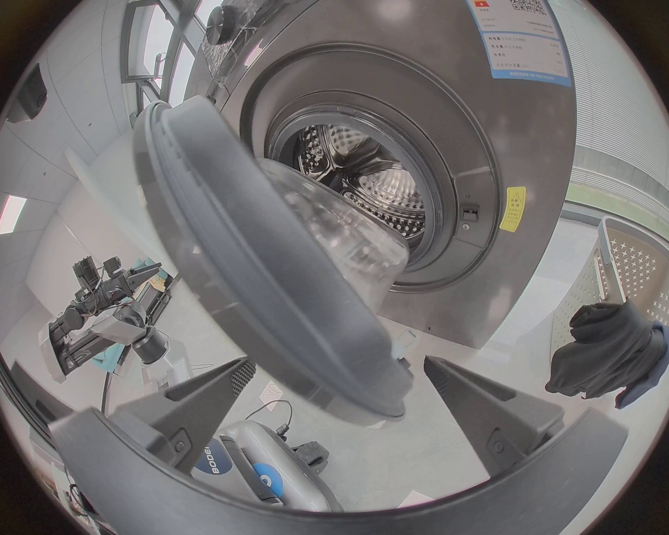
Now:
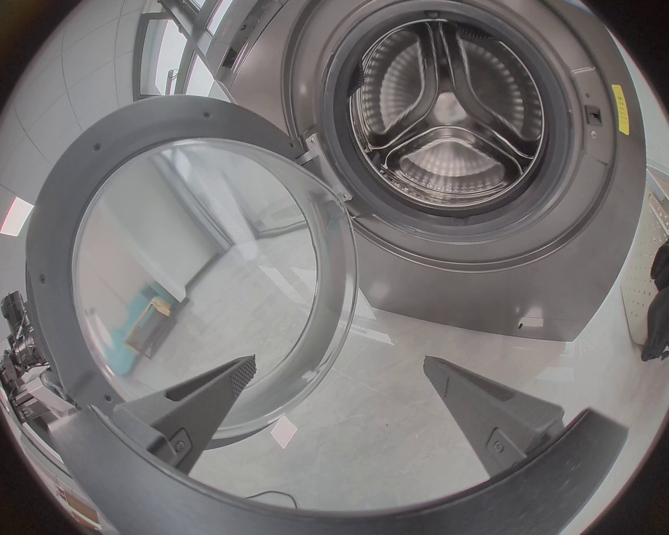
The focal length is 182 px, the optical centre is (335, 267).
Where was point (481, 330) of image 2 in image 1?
[406, 324]
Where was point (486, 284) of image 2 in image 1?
[395, 297]
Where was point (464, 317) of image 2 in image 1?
[391, 314]
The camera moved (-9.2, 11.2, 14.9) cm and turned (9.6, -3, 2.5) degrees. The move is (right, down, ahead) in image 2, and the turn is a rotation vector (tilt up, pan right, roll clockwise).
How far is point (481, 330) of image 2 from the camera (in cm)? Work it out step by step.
Same point in image 1: (406, 324)
Lens distortion: too large to triangulate
Depth ≈ 36.4 cm
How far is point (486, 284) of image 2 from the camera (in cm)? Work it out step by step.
Same point in image 1: (395, 297)
Lens distortion: too large to triangulate
Depth ≈ 27.0 cm
